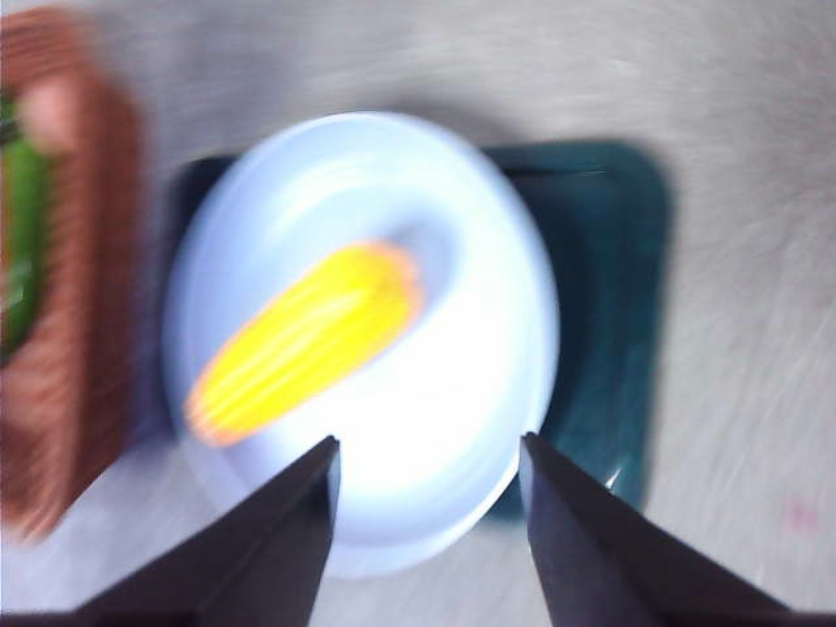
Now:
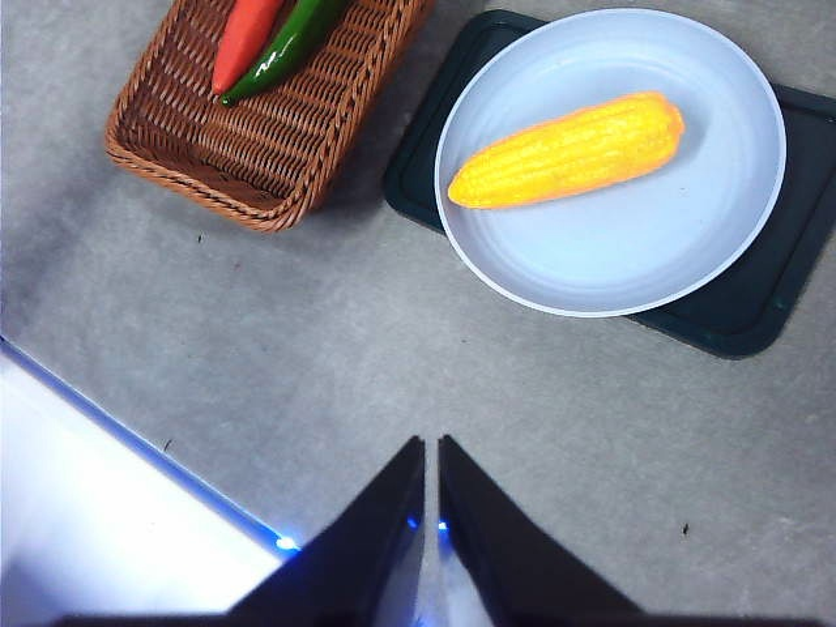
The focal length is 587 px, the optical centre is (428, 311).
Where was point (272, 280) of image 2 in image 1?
[109, 546]
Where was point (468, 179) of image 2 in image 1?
[205, 413]
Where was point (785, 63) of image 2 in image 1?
[524, 106]
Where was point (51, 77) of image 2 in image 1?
out of view
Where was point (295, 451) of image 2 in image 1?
out of view
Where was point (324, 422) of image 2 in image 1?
out of view
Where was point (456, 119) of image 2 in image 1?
[185, 327]
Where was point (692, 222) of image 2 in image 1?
[479, 371]
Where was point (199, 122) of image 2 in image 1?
out of view
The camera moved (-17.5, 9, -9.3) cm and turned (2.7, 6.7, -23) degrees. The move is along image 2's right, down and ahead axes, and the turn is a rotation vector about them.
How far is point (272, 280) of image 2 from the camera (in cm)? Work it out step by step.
Same point in image 1: (109, 546)
Lens distortion: small
Corrected for the turn = (109, 546) rotated by (-2.7, -6.7, 23) degrees = (-73, 426)
Disparity in x = -73 - 272 = -345 px
Pixels from centre = -73 - 428 = -501 px
Depth = (focal length * move right - pixels from centre * move ahead) / disparity = (587 * (-17.5) - (-501) * (-9.3)) / (-345) = (-10272.5 - 4659.3) / (-345) = -14931.8 / (-345) = 43.3 cm
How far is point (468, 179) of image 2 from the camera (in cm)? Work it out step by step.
Same point in image 1: (205, 413)
Lens distortion: small
Corrected for the turn = (205, 413) rotated by (-2.7, -6.7, 23) degrees = (93, 332)
Disparity in x = 93 - 468 = -375 px
Pixels from centre = 93 - 428 = -335 px
Depth = (focal length * move right - pixels from centre * move ahead) / disparity = (587 * (-17.5) - (-335) * (-9.3)) / (-375) = (-10272.5 - 3115.5) / (-375) = -13388 / (-375) = 35.7 cm
